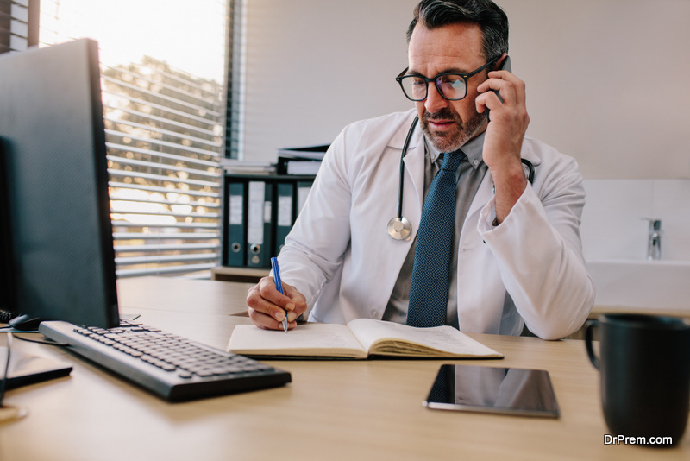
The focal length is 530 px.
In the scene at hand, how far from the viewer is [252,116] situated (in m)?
3.06

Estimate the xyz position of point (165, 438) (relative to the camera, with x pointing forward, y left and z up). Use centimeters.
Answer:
(49, 17, -19)

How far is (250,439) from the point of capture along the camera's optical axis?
496 mm

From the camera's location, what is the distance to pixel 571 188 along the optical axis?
4.42ft

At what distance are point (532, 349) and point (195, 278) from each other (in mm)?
2131

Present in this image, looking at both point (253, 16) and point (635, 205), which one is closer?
point (635, 205)

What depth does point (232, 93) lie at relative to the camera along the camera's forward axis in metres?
3.06

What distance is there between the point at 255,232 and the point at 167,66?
905 millimetres

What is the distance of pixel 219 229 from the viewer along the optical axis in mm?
2904

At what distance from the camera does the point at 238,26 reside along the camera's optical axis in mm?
3096

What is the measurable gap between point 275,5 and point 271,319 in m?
2.54

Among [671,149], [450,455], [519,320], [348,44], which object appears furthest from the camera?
[348,44]

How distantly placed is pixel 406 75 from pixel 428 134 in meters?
0.17

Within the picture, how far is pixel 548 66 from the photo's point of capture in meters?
2.50

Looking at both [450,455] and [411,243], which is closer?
[450,455]

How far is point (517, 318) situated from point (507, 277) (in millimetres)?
326

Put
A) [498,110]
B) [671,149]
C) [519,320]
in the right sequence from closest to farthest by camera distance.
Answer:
[498,110], [519,320], [671,149]

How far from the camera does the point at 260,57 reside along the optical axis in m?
3.06

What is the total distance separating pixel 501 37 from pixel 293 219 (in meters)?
1.24

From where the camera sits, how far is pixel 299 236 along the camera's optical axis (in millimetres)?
1493

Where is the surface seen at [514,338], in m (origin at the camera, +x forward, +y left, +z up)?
(1.04, -0.34, -0.21)

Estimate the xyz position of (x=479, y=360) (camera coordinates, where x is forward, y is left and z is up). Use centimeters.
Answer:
(84, -21, -21)

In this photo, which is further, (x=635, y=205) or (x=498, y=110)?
(x=635, y=205)
